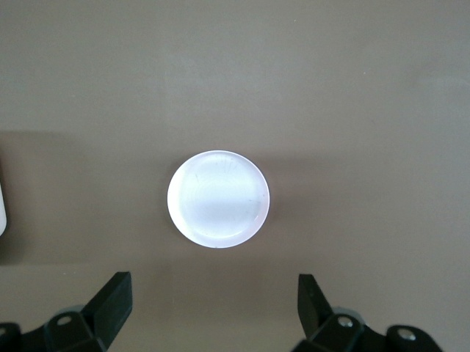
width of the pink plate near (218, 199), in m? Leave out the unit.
0.186
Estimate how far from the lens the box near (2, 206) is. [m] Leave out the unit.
0.509
